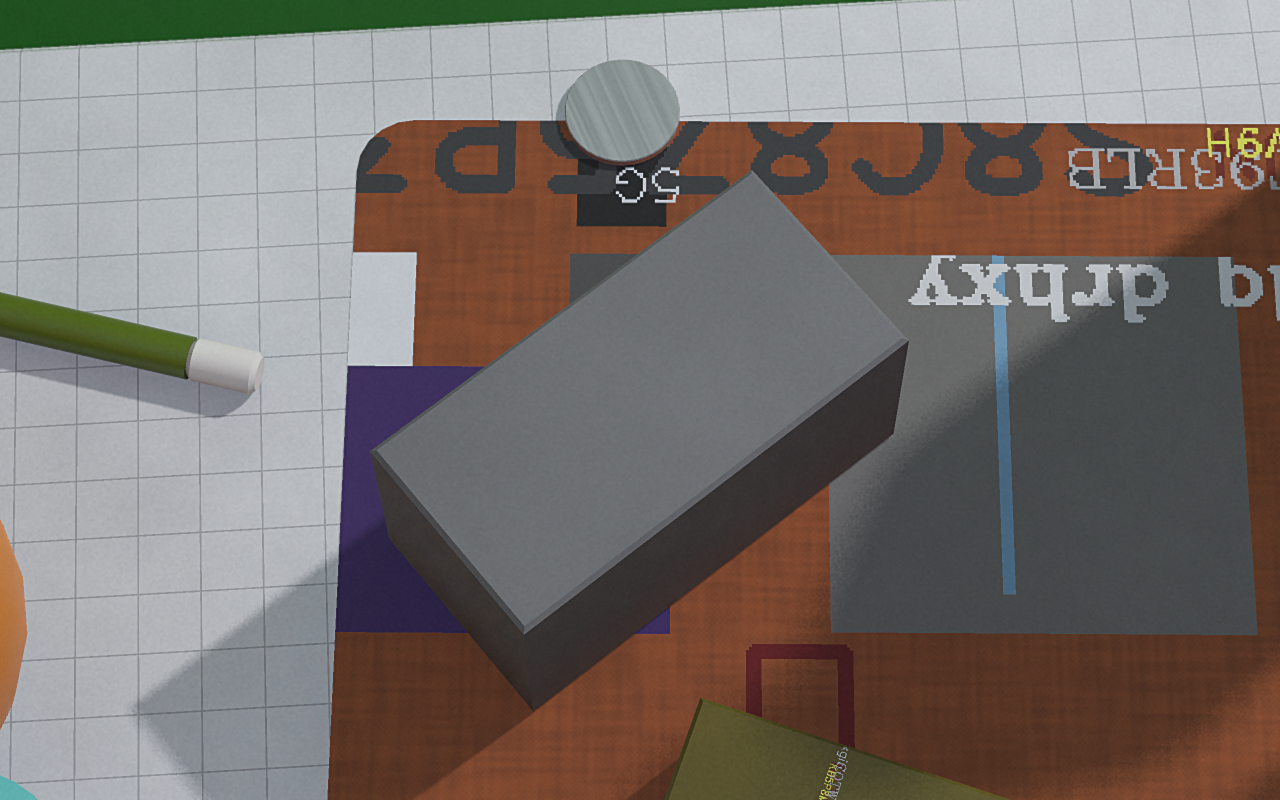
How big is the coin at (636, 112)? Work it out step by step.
Actual size ~ 2.3 cm
Edge pixels: (565, 112), (679, 112)
Size in pixels = 679 - 565 = 114 px
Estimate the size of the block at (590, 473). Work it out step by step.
Actual size ~ 9.6 cm
Edge pixels: (435, 593), (848, 275)
Size in pixels = sqrt((848 - 435)**2 + (593 - 275)**2) = 521 px
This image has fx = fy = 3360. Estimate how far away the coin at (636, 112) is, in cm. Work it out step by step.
Distance = focal length * actual size / size in pixels = 3360 * 2.3 / 114 = 67.8 cm
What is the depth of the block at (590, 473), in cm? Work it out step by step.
Distance = focal length * actual size / size in pixels = 3360 * 9.6 / 521 = 61.9 cm
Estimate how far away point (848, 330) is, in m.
0.60
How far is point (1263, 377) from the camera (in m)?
0.65
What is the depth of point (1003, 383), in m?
0.65
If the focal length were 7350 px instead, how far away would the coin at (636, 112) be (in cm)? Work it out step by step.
Distance = focal length * actual size / size in pixels = 7350 * 2.3 / 114 = 148.3 cm
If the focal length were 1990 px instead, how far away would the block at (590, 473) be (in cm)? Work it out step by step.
Distance = focal length * actual size / size in pixels = 1990 * 9.6 / 521 = 36.7 cm
